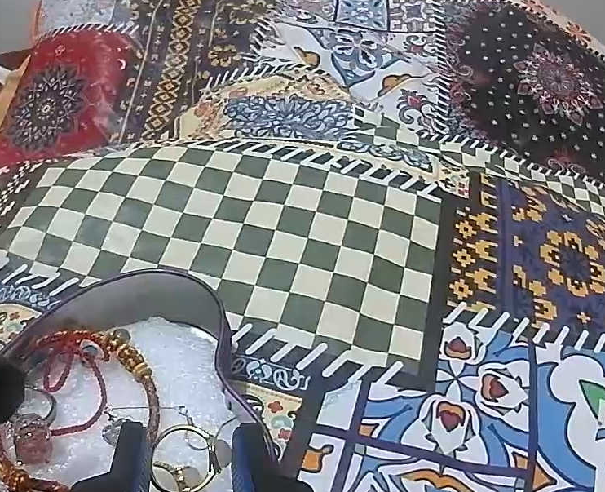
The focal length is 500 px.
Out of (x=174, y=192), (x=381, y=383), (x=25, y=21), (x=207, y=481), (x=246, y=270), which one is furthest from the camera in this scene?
(x=25, y=21)

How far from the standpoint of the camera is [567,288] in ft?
0.728

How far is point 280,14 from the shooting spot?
57.8 cm

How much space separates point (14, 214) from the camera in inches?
9.06

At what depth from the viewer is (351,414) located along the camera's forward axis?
0.170 meters

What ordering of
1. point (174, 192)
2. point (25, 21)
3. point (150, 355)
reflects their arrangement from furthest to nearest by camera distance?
point (25, 21) > point (174, 192) > point (150, 355)

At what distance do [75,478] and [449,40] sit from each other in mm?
595

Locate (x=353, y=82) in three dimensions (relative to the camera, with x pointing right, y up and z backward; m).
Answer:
(0.059, 0.171, -0.511)

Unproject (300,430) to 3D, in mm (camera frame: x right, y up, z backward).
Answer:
(1, -62, -165)

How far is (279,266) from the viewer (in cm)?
21.4

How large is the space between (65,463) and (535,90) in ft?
1.809

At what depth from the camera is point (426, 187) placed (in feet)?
0.829

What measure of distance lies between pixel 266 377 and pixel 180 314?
0.040 m

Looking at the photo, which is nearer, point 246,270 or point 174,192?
point 246,270

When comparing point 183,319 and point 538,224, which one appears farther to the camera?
point 538,224

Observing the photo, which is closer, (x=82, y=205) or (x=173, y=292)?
(x=173, y=292)

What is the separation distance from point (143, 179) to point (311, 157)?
8.5cm

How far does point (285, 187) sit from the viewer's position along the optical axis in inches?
9.54

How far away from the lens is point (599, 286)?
224 mm

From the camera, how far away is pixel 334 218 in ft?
0.756

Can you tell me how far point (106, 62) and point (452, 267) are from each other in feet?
1.490

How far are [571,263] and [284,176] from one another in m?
0.154

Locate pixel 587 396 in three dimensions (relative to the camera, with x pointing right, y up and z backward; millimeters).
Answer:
(119, -53, -174)
